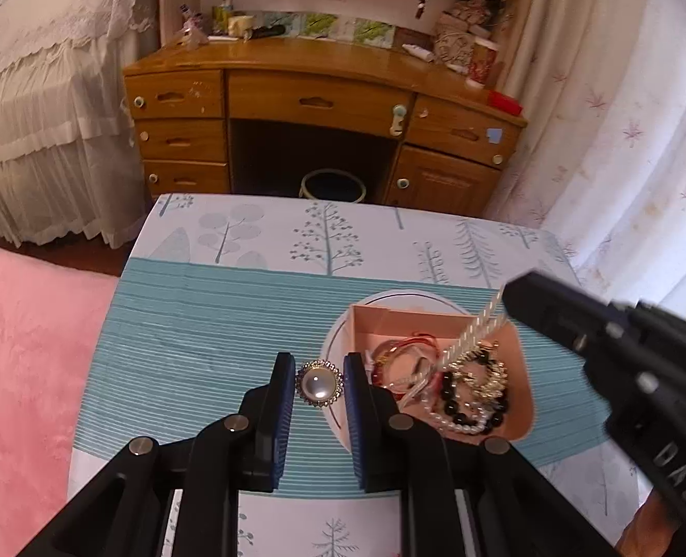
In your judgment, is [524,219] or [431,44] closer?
[524,219]

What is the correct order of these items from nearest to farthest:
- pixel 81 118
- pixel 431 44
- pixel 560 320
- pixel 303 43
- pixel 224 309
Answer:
pixel 560 320 < pixel 224 309 < pixel 81 118 < pixel 303 43 < pixel 431 44

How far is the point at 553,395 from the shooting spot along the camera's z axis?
0.30 meters

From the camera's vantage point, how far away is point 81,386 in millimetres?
318

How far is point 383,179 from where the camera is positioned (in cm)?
94.7

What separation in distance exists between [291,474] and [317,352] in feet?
0.39

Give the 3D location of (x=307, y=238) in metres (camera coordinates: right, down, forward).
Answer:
(-0.044, -0.049, 0.383)

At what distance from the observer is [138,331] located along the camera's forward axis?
26.9cm

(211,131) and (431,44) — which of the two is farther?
(431,44)

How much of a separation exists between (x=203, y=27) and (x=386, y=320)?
1.22 meters

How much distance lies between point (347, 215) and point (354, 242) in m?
0.05

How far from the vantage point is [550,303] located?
8.9 cm

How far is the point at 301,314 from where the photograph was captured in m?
0.32

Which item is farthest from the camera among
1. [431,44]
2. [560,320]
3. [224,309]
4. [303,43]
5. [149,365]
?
[431,44]

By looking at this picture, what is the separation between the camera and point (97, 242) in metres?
1.01

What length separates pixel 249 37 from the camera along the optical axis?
85.0 cm

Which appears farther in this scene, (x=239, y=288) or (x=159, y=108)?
(x=159, y=108)

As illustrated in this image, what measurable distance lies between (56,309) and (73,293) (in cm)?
4.4

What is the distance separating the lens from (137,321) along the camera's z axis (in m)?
0.28

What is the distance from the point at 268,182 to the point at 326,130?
278mm

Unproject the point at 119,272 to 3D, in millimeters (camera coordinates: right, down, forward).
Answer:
(-817, -19, 957)

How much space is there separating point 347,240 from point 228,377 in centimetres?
21.7

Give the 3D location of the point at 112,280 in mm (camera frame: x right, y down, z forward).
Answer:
(-393, 5, 439)
